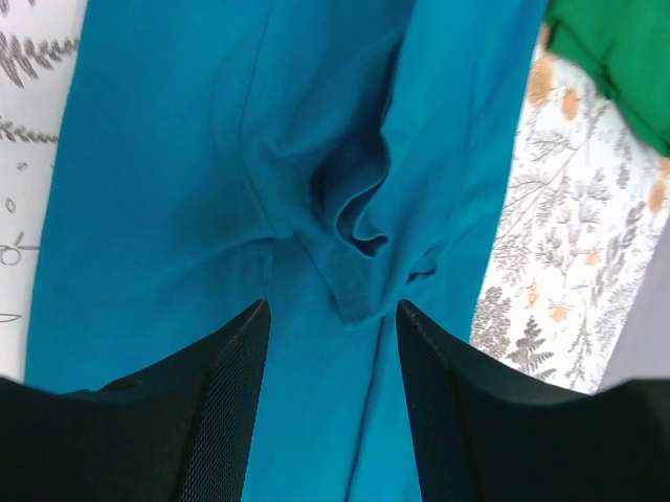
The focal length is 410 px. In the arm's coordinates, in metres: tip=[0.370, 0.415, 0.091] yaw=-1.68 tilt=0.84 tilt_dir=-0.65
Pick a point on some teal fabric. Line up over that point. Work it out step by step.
Teal fabric: at (298, 154)
Spot straight below the gripper: (267, 273)
Offset right in the image ≈ 0.012 m
Offset up in the image ≈ 0.058 m
Image right, in the arm's axes = (cos(yaw), sin(yaw)) = (cos(-1.68), sin(-1.68)) = (-0.109, -0.994)
Image up, in the arm's axes = (-sin(yaw), cos(yaw)) = (0.994, -0.109)
Move = offset right × image right + offset up × image up = 0.012 × (-0.109, -0.994) + 0.058 × (0.994, -0.109) = (0.056, -0.018) m
Goal = tip + move = (0.370, 0.415) + (0.056, -0.018) = (0.426, 0.397) m
Length of the move = √(0.056² + (-0.018)²) = 0.059 m
Already lined up (within 0.02 m)? 0.059 ≥ 0.02, so no
